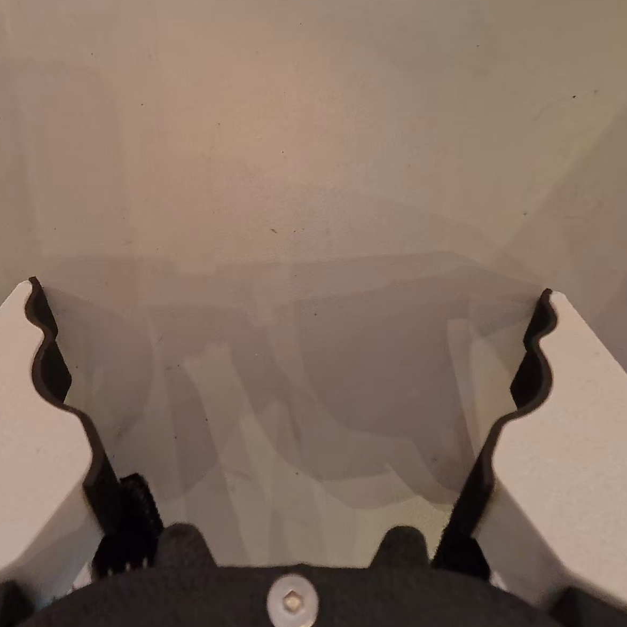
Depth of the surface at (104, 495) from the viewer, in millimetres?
69 millimetres.
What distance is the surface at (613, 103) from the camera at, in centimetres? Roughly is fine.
It's about 16 centimetres away.
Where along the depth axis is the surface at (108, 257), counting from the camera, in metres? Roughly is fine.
It's about 0.14 metres away.
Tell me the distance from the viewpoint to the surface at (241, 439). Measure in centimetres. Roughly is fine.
Around 13 centimetres.
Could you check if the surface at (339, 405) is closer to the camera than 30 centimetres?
Yep
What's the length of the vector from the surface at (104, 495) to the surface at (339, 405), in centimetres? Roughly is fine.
My estimate is 8 centimetres.
